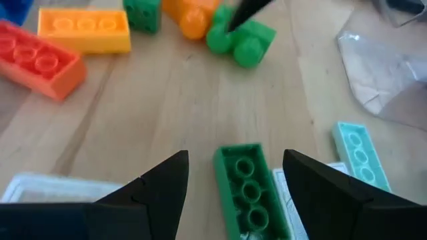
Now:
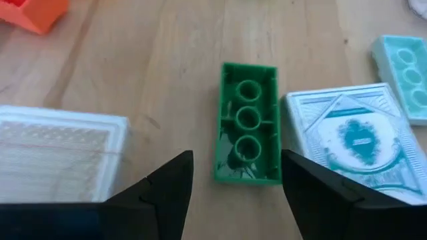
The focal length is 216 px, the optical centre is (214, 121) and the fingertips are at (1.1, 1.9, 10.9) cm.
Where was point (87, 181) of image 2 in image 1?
out of view
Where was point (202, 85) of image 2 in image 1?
[200, 154]
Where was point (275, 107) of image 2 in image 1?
[267, 177]
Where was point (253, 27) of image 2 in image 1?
[243, 106]
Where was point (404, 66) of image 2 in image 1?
[354, 147]
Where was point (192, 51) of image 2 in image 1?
[192, 123]
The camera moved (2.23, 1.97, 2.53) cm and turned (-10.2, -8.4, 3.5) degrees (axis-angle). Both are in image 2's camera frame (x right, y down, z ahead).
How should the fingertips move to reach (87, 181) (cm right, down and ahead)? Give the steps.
Match in image 1: out of view, so can't triangulate
Estimated depth ≈ 9.5 cm
Right of the camera = (x − centre x) × depth ÷ focal length = (87 − 214) × 9.5 ÷ 216 = -5.6 cm
Down from the camera = (y − centre y) × depth ÷ focal length = (181 − 121) × 9.5 ÷ 216 = 2.6 cm
Offset = (right, down, depth) − fingertips = (-5.6, 2.6, 9.5) − (1.1, 1.9, 10.9) = (-6.7, 0.7, -1.4) cm
Would closing now pinch that exact spot? no
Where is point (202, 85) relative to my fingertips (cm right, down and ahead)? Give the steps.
Match in image 1: (200, 154)
Lens distortion: small
Without the rotation = (200, 154) rotated by (10.2, 8.4, -3.5) degrees = (233, 115)
Disparity in x = 233 − 202 = 31 px
Pixels from centre = 233 − 214 = 19 px
Depth = (focal length × move right − pixels from centre × move ahead) ÷ disparity = (216 × 2.23 − 19 × 2.53) ÷ 31 = (481.68 − 48.07) ÷ 31 = 433.61 ÷ 31 = 14.0 cm
Right of the camera = (x − centre x) × depth ÷ focal length = (202 − 214) × 14.0 ÷ 216 = -0.8 cm
Down from the camera = (y − centre y) × depth ÷ focal length = (85 − 121) × 14.0 ÷ 216 = -2.3 cm
Offset = (right, down, depth) − fingertips = (-0.8, -2.3, 14.0) − (1.1, 1.9, 10.9) = (-1.9, -4.2, 3.1) cm
Would closing now pinch that exact spot? no
